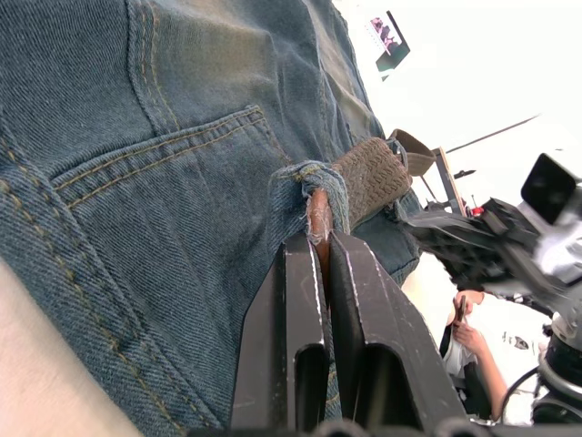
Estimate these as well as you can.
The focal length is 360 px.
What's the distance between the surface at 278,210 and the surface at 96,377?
I get 74 mm.

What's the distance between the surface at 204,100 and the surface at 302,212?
I get 98 mm.

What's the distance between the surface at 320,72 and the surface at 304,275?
I get 266 mm.

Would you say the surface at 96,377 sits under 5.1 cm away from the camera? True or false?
False

